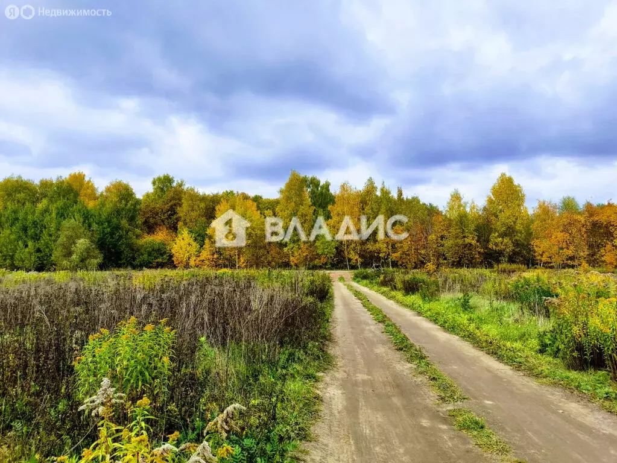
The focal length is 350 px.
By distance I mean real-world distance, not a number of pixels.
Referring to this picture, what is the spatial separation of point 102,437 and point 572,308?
8.25 m

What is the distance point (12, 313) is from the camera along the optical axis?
7664 mm

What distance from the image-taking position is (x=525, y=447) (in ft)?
12.8

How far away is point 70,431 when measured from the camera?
3.38 m

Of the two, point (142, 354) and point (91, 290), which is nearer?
point (142, 354)

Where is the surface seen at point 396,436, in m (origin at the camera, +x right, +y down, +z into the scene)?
(1.03, 2.40, 4.14)

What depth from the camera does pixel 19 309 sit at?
7684 millimetres

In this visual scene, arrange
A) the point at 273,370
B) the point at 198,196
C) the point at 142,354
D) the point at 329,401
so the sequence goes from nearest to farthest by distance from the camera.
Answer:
1. the point at 142,354
2. the point at 329,401
3. the point at 273,370
4. the point at 198,196

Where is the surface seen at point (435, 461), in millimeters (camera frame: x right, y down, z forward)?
(1301, 2352, 3613)

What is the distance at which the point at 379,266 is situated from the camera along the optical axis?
3828 cm

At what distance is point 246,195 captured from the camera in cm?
6128

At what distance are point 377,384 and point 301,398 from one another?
1545 mm

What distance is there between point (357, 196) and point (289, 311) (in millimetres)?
34402

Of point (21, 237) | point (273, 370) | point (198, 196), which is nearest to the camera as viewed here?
point (273, 370)

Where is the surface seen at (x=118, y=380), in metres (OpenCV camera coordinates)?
(-1.98, 1.55, 3.69)

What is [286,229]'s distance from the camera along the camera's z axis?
41312 mm

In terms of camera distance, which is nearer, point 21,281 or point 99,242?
point 21,281

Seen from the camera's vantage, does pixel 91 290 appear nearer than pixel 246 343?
No

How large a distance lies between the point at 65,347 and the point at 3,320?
342 cm

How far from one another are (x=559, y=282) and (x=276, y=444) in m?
13.0

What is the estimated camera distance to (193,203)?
169 feet

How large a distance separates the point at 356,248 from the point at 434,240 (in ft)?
38.0

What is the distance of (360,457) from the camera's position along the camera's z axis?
3.70m
